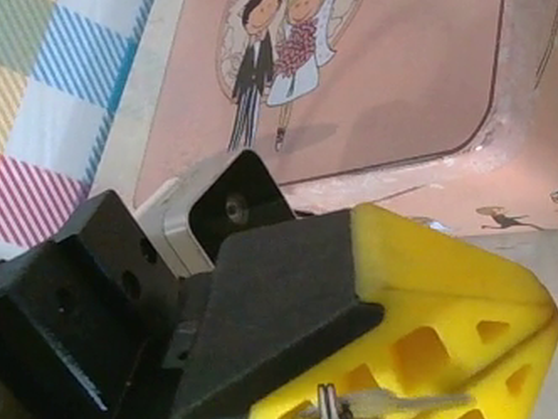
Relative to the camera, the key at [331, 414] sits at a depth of 8.6 cm.
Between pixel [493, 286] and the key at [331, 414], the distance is 4.3 cm.
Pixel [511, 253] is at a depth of 27.0 cm.
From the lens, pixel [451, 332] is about 10.8 cm away.
